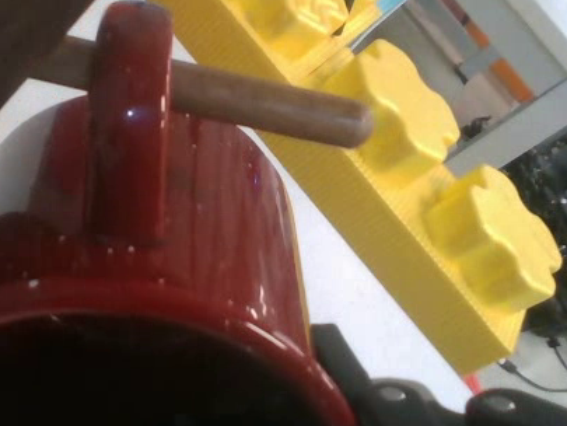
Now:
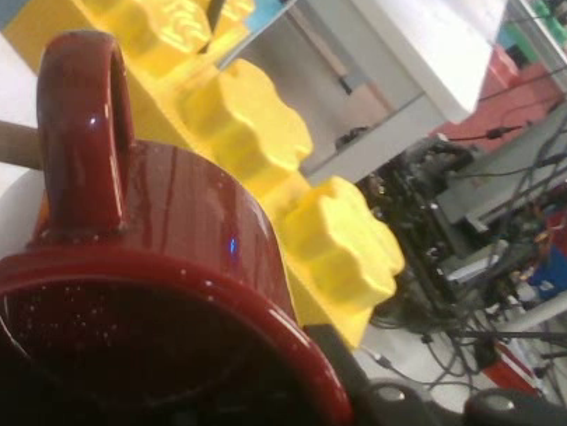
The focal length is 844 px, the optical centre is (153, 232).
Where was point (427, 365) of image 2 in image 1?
[554, 370]
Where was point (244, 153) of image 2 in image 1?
[388, 140]
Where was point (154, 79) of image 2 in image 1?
[289, 62]
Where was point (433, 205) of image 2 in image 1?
[563, 200]
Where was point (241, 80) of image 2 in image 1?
[383, 62]
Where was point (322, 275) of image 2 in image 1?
[474, 272]
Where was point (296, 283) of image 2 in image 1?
[443, 281]
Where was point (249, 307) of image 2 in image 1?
moved
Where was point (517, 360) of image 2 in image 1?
out of view
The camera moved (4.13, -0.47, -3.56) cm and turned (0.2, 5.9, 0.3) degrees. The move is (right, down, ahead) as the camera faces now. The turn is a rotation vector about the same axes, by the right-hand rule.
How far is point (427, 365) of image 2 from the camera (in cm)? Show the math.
Same point in image 1: (554, 370)
Lens distortion: too large to triangulate
Depth by eye ≈ 196.9 cm
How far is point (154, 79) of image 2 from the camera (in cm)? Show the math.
Same point in image 1: (289, 62)
Lens distortion: small
With the camera's turn undone = (289, 62) rotated by (-0.2, -5.9, -0.3) degrees = (200, 66)
Shift in x = 200 − 154 = 46 px
Pixels from centre = 200 − 153 = 47 px
Depth = (focal length × move right − pixels from centre × move ahead) / shift = (844 × 4.13 − 47 × (-3.56)) / 46 = (3485.72 − (-167.32)) / 46 = 3653.04 / 46 = 79.4 cm
